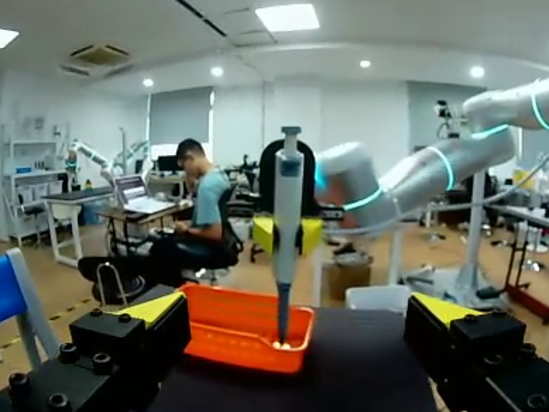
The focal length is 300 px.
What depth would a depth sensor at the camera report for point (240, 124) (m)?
I'd estimate 5.49m.

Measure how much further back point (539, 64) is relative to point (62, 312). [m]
0.81m behind.

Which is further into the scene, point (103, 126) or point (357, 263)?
Point (103, 126) is farther.

